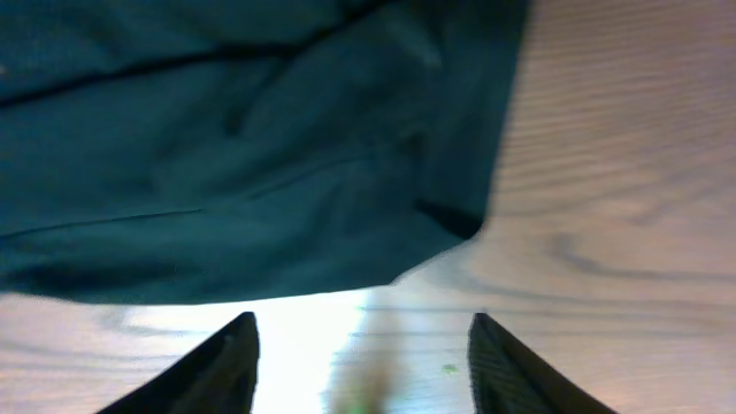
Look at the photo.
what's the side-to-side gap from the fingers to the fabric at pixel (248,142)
Left 66 millimetres
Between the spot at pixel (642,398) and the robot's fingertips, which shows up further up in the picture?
The robot's fingertips
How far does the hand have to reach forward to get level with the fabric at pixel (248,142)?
Approximately 133 millimetres
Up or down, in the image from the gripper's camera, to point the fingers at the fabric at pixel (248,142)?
Up
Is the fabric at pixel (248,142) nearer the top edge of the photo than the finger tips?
Yes
